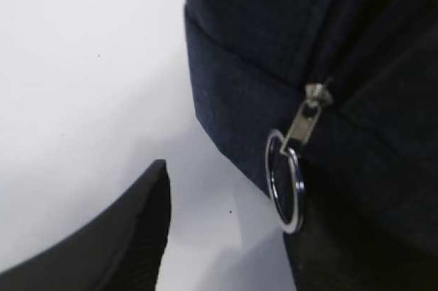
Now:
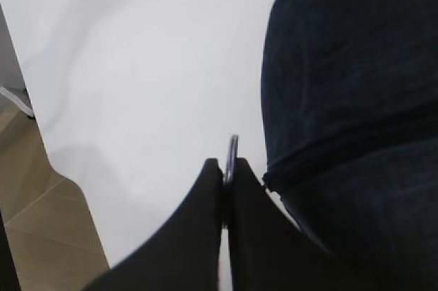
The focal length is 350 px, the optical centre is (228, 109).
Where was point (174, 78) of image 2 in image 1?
[26, 3]
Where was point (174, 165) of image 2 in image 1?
[3, 93]
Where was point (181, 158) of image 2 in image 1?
[14, 85]
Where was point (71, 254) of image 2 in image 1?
out of view
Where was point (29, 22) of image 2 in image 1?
out of view
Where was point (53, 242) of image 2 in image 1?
out of view
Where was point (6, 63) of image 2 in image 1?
out of view
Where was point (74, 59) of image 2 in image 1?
out of view
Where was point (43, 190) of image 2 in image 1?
out of view
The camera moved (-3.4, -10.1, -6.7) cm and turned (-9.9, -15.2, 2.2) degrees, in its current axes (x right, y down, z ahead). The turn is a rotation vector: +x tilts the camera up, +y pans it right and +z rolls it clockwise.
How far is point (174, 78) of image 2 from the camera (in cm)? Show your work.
Match in image 1: (26, 3)
Lens distortion: small
Without the rotation = (26, 3) rotated by (9.9, 15.2, -2.2) degrees = (122, -45)
Disparity in y = -45 - 78 = -123 px
Pixels from centre = -45 - 109 = -154 px
Depth = (focal length * move down - pixels from centre * move ahead) / disparity = (350 * (-10.1) - (-154) * (-6.7)) / (-123) = (-3535 - 1031.8) / (-123) = -4566.8 / (-123) = 37.1 cm
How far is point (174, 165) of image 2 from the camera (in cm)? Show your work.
Match in image 1: (3, 93)
Lens distortion: small
Without the rotation = (3, 93) rotated by (9.9, 15.2, -2.2) degrees = (113, 43)
Disparity in y = 43 - 165 = -122 px
Pixels from centre = 43 - 109 = -66 px
Depth = (focal length * move down - pixels from centre * move ahead) / disparity = (350 * (-10.1) - (-66) * (-6.7)) / (-122) = (-3535 - 442.2) / (-122) = -3977.2 / (-122) = 32.6 cm
